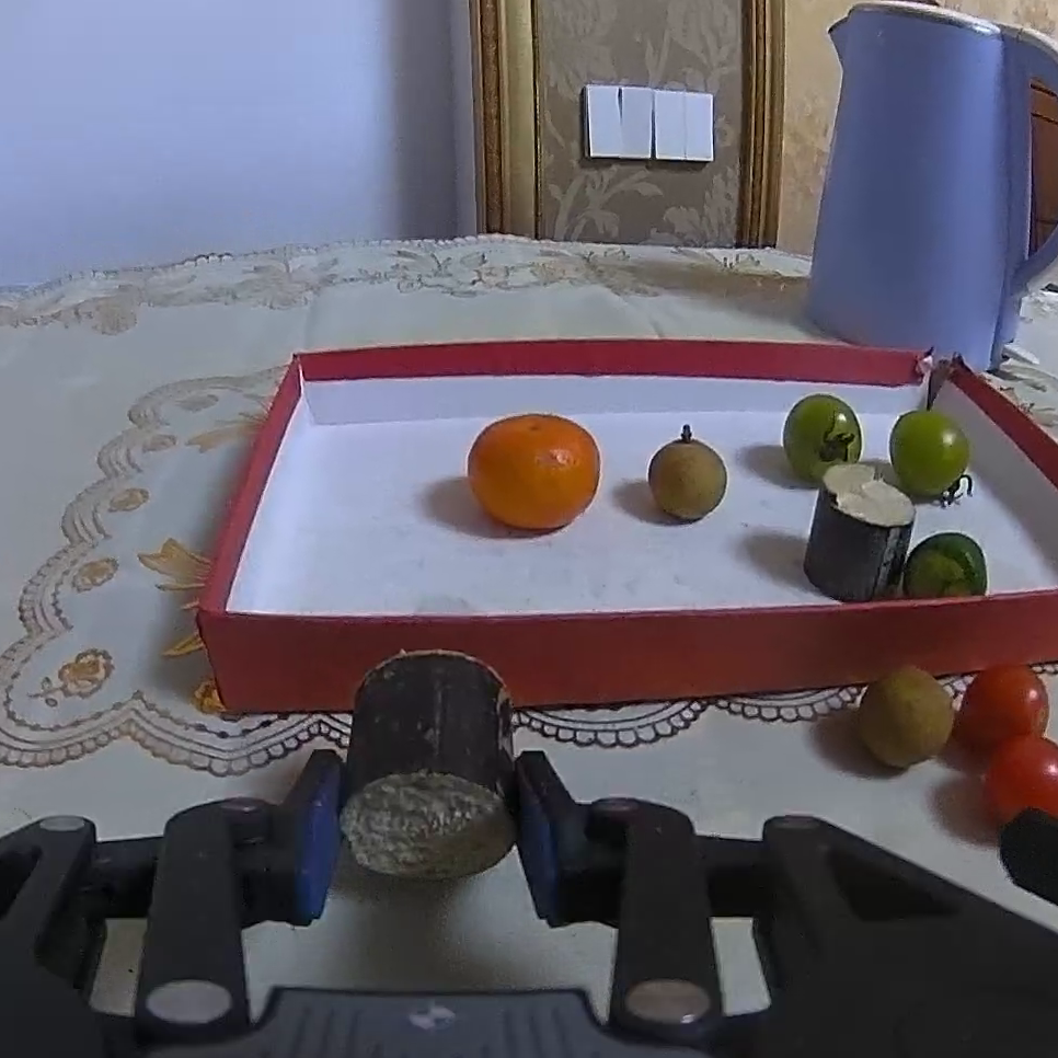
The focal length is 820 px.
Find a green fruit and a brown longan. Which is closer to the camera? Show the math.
Green fruit: pixel (943, 566), depth ≈ 21.8 cm
Brown longan: pixel (689, 480), depth ≈ 27.2 cm
Depths: 21.8 < 27.2
Closer: green fruit
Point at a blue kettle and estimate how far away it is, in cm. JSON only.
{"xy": [934, 193], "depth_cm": 37.9}
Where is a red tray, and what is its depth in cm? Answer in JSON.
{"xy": [670, 639], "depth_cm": 19.5}
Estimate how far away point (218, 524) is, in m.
0.293
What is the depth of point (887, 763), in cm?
18.4
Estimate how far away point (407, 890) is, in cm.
16.7
